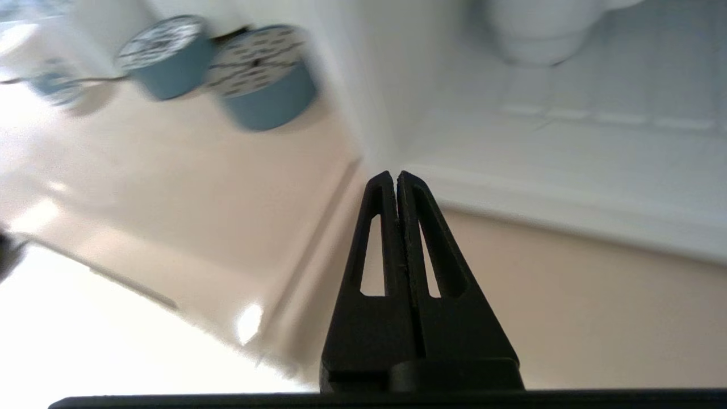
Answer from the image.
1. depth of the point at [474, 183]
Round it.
The depth is 25 cm.
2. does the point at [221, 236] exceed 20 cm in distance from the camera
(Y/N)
Y
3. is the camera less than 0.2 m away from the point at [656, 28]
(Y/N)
N
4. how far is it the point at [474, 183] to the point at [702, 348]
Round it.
Looks like 15 cm.
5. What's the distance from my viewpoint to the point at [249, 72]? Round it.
I'd say 41 cm.
